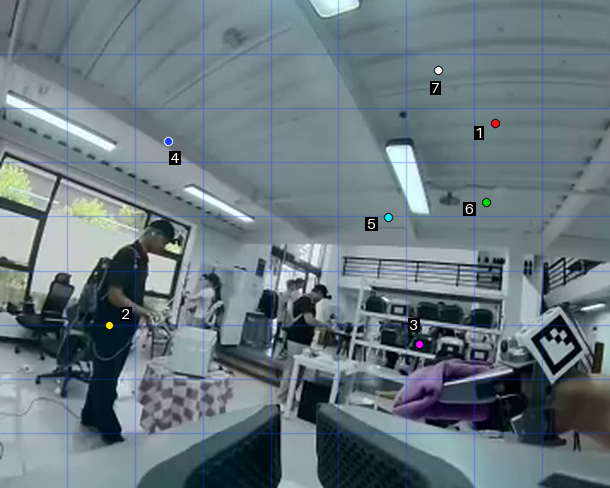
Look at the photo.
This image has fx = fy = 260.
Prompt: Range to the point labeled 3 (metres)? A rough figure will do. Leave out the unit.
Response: 3.4

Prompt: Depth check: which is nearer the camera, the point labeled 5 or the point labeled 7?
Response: point labeled 7

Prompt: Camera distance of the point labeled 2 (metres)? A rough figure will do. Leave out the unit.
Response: 1.5

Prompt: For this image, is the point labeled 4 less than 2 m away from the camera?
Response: No

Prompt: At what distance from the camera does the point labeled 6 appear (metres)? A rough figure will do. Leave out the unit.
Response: 3.1

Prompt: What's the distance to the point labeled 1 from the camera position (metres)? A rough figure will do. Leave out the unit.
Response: 1.9

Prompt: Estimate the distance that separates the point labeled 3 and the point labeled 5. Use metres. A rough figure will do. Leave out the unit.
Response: 2.0

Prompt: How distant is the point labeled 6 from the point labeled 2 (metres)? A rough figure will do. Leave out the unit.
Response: 4.2

